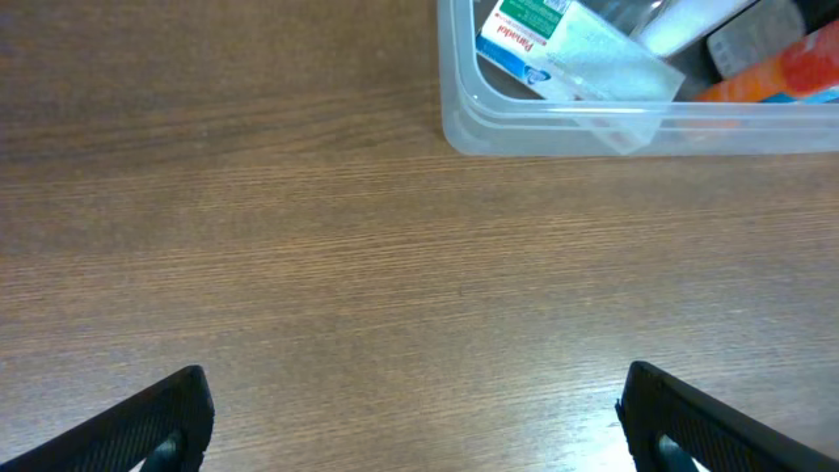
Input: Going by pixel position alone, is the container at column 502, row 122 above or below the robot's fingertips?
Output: above
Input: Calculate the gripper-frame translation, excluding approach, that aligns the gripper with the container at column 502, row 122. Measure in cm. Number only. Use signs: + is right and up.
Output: (+3.7, +3.4)
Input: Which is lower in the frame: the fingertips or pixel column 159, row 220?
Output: the fingertips
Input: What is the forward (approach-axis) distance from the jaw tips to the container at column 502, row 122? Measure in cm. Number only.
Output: 12.3
